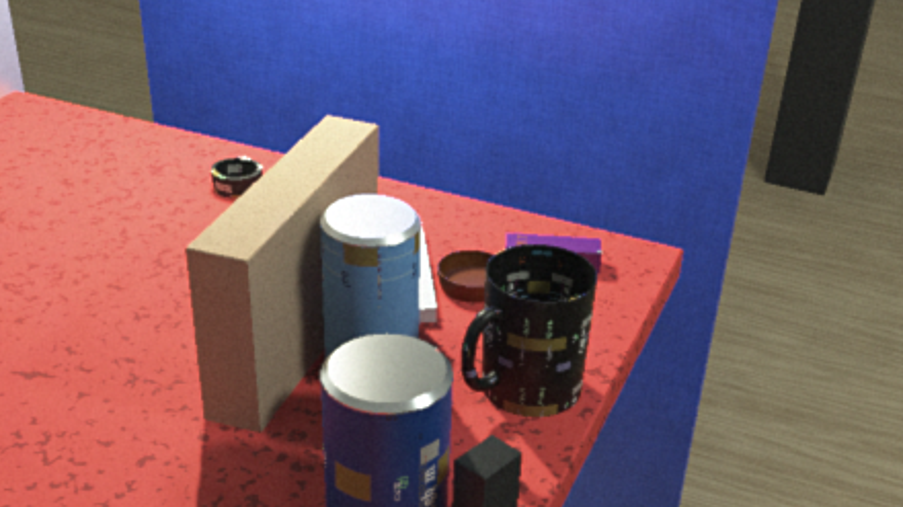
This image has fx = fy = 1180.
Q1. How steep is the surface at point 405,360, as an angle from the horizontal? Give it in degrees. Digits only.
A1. 0

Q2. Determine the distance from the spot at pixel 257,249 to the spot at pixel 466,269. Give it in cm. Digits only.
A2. 27.1

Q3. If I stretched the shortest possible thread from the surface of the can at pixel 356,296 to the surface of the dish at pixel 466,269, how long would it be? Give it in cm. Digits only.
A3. 7.4

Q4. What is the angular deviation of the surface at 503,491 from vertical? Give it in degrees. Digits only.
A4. 0

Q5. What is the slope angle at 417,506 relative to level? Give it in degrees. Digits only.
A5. 90

